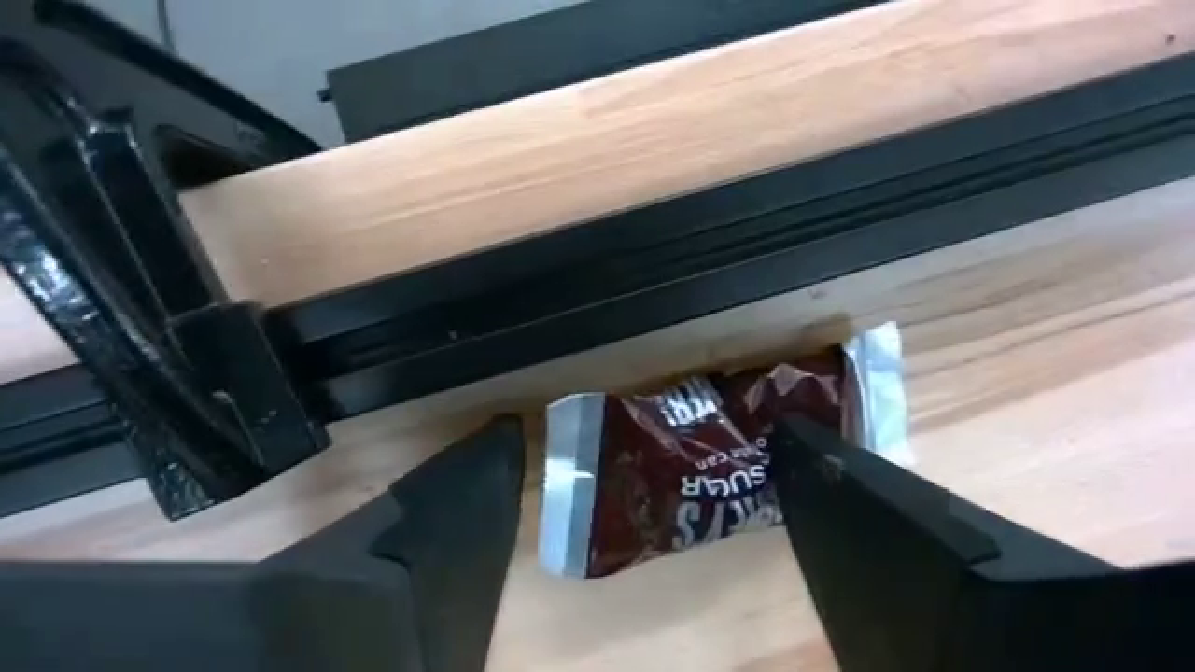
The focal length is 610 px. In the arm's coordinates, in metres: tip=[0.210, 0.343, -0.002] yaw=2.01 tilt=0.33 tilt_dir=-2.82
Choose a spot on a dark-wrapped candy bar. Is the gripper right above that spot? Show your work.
Dark-wrapped candy bar: at (719, 473)
Going straight down, the gripper lands at: (657, 446)
Error right in the picture ~ 0.009 m
Error up in the picture ~ -0.004 m
Picture right, in the arm's axes = (cos(yaw), sin(yaw)) = (cos(2.01), sin(2.01)) = (-0.425, 0.905)
Picture up, in the arm's axes = (-sin(yaw), cos(yaw)) = (-0.905, -0.425)
Move = error right * picture right + error up * picture up = 0.009 * (-0.425, 0.905) + (-0.004) * (-0.905, -0.425) = (0.000, 0.010) m
Target = tip + move = (0.210, 0.343) + (0.000, 0.010) = (0.210, 0.353) m
Length of the move = sqrt(0.000**2 + 0.010**2) = 0.010 m
Lined up (within 0.02 m)? 0.010 < 0.02, so yes
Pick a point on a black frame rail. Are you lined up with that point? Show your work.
Black frame rail: at (710, 243)
Going straight down, the gripper lands at: (657, 446)
Error right in the picture ~ 0.005 m
Error up in the picture ~ 0.034 m
Picture right, in the arm's axes = (cos(yaw), sin(yaw)) = (cos(2.01), sin(2.01)) = (-0.425, 0.905)
Picture up, in the arm's axes = (-sin(yaw), cos(yaw)) = (-0.905, -0.425)
Move = error right * picture right + error up * picture up = 0.005 * (-0.425, 0.905) + 0.034 * (-0.905, -0.425) = (-0.033, -0.010) m
Target = tip + move = (0.210, 0.343) + (-0.033, -0.010) = (0.177, 0.333) m
Length of the move = sqrt((-0.033)**2 + (-0.010)**2) = 0.034 m
Lined up (within 0.02 m)? 0.034 >= 0.02, so no
